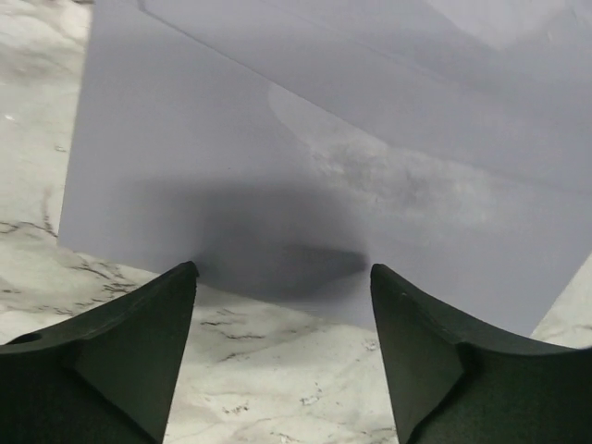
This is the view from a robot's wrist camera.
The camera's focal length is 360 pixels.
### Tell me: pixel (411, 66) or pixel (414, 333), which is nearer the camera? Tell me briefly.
Closer: pixel (414, 333)

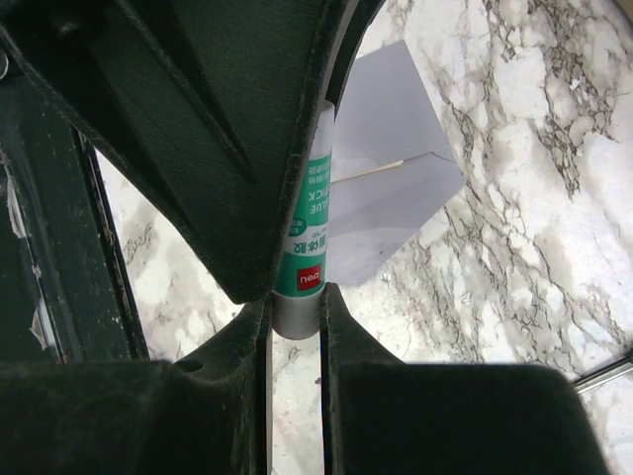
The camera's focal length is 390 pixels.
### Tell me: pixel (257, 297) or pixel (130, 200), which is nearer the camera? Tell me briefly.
Closer: pixel (257, 297)

